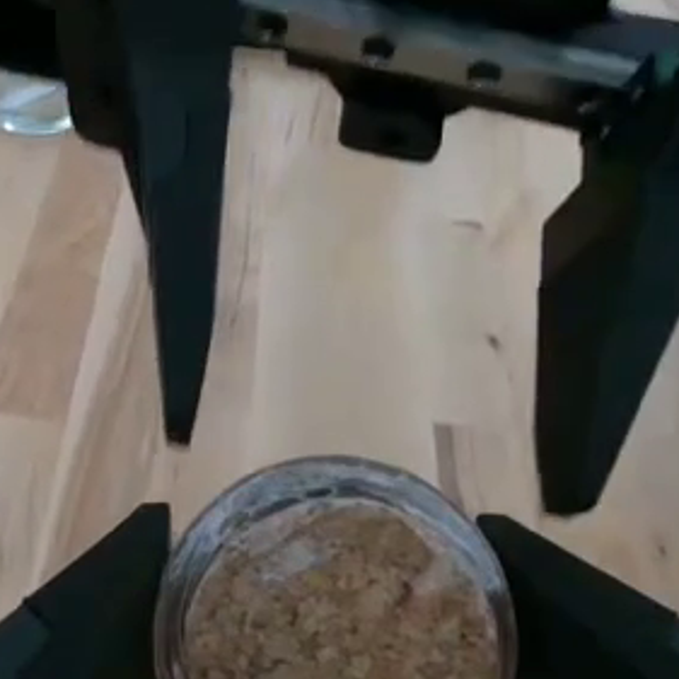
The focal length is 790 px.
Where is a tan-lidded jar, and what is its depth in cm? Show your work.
Pixel: (332, 624)
Opposite edges: (155, 641), (515, 641)
Size in pixels = 515 - 155 = 360 px
Physical size ≈ 3.7 cm
Distance = focal length * physical size / size in pixels = 790 * 3.7 / 360 = 8.1 cm
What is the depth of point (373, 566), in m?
0.07
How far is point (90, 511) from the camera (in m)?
0.35
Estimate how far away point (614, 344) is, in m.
0.12
